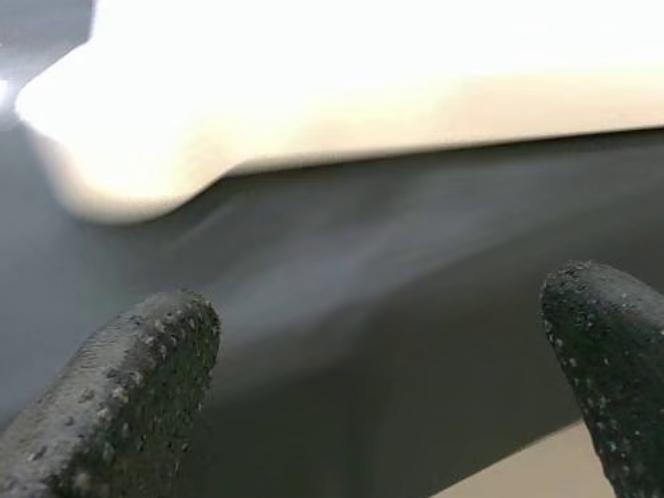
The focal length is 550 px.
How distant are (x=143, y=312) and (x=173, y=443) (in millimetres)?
20

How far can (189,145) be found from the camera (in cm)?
17.4

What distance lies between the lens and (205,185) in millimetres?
185

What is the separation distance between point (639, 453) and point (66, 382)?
0.07 m

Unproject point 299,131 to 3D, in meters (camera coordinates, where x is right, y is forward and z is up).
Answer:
(-0.011, 0.187, 0.040)

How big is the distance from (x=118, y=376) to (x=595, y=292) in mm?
71

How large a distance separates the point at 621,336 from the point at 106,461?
7.0cm

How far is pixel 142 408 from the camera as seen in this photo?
6.9cm

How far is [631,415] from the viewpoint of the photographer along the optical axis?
0.07 m

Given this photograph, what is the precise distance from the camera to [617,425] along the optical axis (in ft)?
0.25

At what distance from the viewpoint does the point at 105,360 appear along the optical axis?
7.0 centimetres

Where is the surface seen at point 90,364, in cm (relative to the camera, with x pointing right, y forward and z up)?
(-3.1, 7.0, -1.5)

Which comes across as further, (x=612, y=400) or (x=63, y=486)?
(x=612, y=400)

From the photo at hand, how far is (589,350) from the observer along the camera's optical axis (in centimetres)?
8.5

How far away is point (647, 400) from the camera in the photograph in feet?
0.23

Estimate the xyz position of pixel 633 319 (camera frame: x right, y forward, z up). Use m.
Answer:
(0.042, 0.075, -0.010)

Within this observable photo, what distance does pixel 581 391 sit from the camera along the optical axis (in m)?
0.09

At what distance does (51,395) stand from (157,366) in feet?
0.04

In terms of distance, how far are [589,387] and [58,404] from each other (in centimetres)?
7.5
